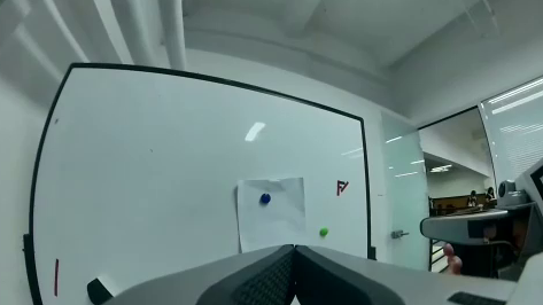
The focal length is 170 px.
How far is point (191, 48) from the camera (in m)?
1.246
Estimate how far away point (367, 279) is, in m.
0.065
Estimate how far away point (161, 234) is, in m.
0.362
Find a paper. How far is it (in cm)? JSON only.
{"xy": [270, 216], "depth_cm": 50.1}
